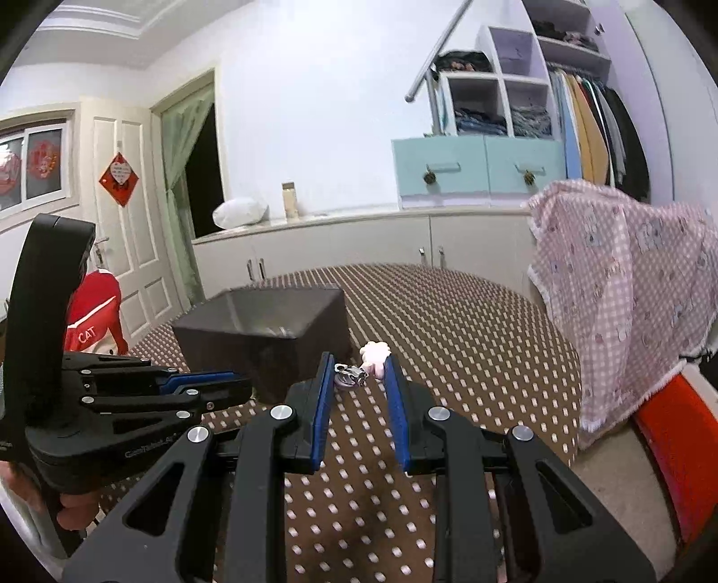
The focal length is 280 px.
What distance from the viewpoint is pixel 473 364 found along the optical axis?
8.68 inches

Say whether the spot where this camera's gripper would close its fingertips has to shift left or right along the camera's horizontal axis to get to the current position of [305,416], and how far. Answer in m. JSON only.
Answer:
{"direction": "left", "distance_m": 0.017}

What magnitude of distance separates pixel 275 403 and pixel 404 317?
0.183 m

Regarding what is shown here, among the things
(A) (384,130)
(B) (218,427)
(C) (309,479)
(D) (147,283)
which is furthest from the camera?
(D) (147,283)

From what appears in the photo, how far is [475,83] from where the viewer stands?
0.849m

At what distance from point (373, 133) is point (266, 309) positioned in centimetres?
135.5

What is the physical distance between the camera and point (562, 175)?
82.0 cm

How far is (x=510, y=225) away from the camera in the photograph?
88.8 cm

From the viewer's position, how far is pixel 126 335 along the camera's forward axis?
138.2cm

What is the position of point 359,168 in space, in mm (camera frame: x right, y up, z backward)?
(9, 652, -1358)

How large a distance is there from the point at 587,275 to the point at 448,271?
0.533 meters

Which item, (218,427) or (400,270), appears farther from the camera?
(400,270)

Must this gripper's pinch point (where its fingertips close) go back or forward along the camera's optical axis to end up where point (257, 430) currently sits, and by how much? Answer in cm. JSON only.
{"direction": "back", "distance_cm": 6.2}

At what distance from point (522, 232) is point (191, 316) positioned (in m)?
1.039

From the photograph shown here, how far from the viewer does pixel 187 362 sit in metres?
0.216

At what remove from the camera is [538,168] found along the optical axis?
2.793 feet

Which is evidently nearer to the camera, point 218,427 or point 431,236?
point 218,427

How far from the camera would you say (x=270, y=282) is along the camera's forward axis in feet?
1.734

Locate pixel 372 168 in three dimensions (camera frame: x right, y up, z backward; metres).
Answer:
(0.076, 0.645, -1.343)

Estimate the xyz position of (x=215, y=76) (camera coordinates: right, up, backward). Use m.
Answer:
(-0.989, 1.499, -1.291)

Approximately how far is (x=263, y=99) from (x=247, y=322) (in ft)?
5.595

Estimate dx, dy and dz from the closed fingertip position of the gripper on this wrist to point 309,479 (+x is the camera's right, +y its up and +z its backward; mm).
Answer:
(-30, -74, -7)

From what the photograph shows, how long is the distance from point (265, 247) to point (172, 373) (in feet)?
3.462

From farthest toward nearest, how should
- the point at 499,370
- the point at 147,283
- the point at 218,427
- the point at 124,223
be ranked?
the point at 147,283 > the point at 124,223 > the point at 499,370 > the point at 218,427

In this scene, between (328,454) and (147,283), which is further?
(147,283)

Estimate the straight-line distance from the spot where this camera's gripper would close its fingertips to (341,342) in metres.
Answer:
0.113

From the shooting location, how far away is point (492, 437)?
0.229 ft
